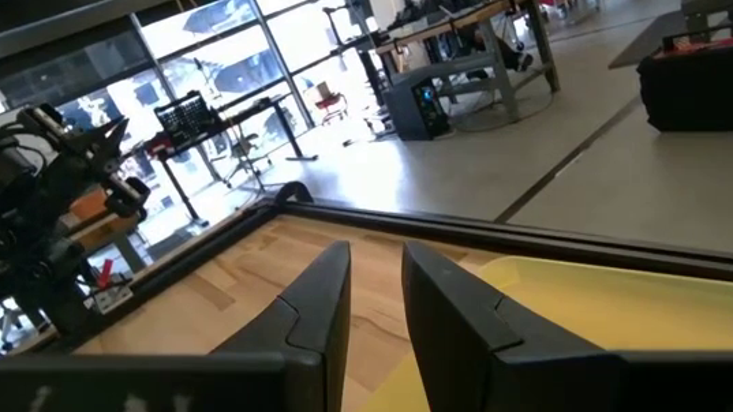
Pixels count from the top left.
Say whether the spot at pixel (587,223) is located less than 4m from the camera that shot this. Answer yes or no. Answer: yes
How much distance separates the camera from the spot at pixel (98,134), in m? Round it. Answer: 0.55m
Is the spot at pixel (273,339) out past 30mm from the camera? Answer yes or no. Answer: yes
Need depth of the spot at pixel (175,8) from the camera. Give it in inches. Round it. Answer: 178in
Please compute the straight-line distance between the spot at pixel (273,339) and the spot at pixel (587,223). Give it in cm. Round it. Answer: 208cm
